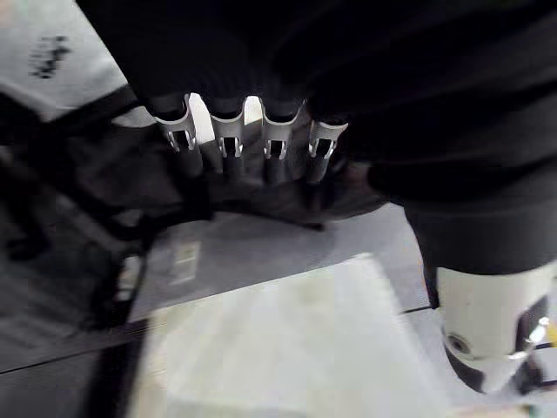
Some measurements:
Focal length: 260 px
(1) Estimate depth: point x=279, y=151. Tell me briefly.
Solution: Estimated at 171 millimetres.
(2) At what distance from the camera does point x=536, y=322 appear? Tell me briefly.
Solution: About 93 millimetres from the camera.
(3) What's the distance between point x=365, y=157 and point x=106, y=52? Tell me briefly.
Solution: About 376 millimetres.
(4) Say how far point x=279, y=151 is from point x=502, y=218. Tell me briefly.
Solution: I'd say 126 millimetres.
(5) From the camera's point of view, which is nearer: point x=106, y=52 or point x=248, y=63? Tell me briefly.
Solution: Point x=248, y=63, I think.
